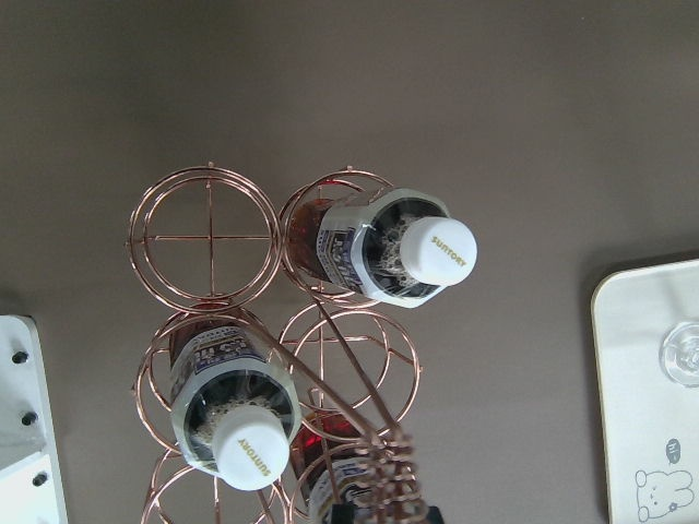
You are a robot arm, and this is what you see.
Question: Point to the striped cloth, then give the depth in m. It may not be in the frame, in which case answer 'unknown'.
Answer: unknown

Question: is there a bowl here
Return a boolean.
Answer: false

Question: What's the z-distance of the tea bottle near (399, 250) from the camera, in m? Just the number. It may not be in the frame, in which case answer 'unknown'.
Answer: 0.240

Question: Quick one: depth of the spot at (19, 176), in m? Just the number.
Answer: 0.453

